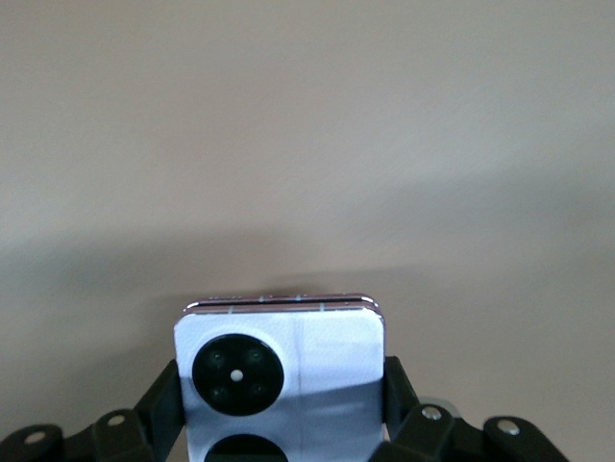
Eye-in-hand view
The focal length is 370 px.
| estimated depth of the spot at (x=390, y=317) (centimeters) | 20 |
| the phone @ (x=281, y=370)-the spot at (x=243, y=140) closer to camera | phone @ (x=281, y=370) |
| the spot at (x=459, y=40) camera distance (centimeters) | 20 |
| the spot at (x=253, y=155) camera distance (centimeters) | 19 |
